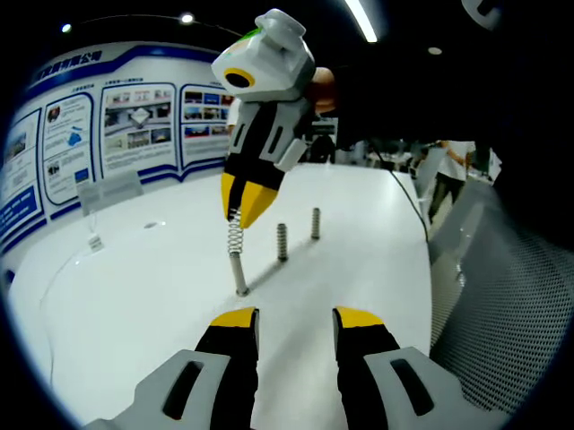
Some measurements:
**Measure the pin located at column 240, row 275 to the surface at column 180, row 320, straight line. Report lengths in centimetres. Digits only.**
9.2

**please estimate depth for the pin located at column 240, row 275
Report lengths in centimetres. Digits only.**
20.3

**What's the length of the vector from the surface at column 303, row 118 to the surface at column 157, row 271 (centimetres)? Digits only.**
29.6

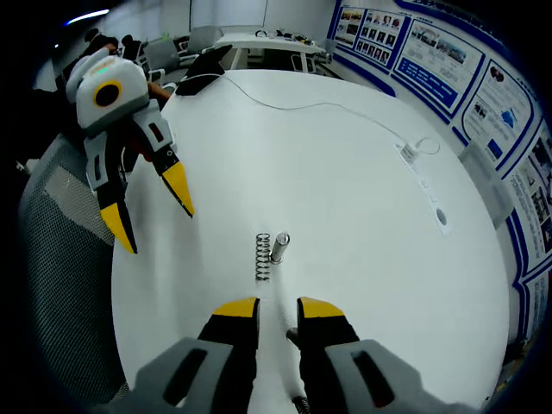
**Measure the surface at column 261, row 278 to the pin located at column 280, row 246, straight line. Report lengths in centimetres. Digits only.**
5.7

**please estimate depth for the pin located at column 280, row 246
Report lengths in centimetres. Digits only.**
15.2

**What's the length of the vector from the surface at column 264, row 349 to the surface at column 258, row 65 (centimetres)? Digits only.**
359.7

